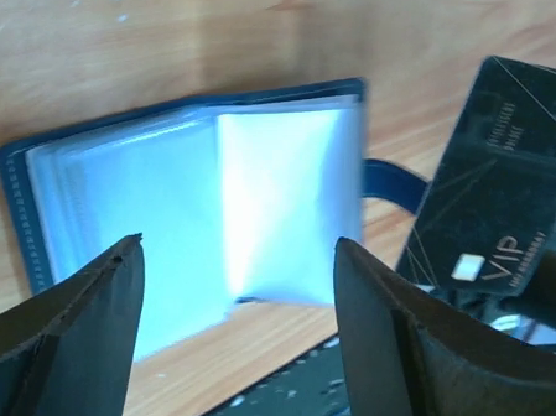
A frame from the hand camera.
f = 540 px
> How far to the left or right of where the gripper is pointing is the black credit card near (500, 181), in inches?
Should be 3.5in right.
> If I'm looking through this camera, how far away is the black credit card near (500, 181), in inches?
Maybe 7.0in.
